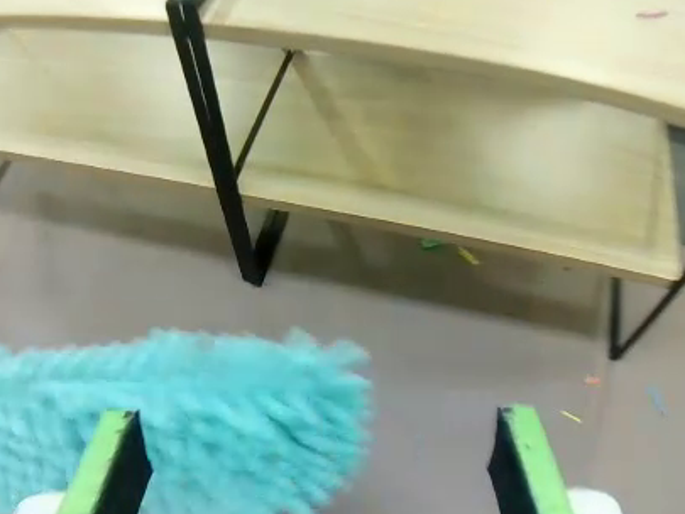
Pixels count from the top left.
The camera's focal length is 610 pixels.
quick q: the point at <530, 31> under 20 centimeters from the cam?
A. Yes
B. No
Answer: B.
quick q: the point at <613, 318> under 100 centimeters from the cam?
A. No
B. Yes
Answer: B.
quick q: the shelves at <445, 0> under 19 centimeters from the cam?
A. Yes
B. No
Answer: B.
